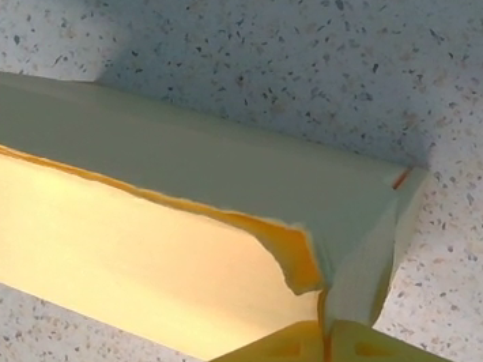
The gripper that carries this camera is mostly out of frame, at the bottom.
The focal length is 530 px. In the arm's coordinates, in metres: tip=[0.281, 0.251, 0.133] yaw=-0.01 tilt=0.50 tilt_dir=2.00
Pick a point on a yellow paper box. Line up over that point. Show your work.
Yellow paper box: at (197, 233)
Spot straight below the gripper: (392, 240)
Error right in the picture ~ -0.027 m
Error up in the picture ~ 0.018 m
Picture right, in the arm's axes = (cos(yaw), sin(yaw)) = (cos(-0.01), sin(-0.01)) = (1.000, -0.010)
Picture up, in the arm's axes = (-sin(yaw), cos(yaw)) = (0.010, 1.000)
Move = error right * picture right + error up * picture up = -0.027 * (1.000, -0.010) + 0.018 * (0.010, 1.000) = (-0.027, 0.018) m
Goal = tip + move = (0.281, 0.251) + (-0.027, 0.018) = (0.254, 0.269) m
Distance to move = sqrt((-0.027)**2 + 0.018**2) = 0.032 m
Already lined up (within 0.02 m)? 0.032 >= 0.02, so no
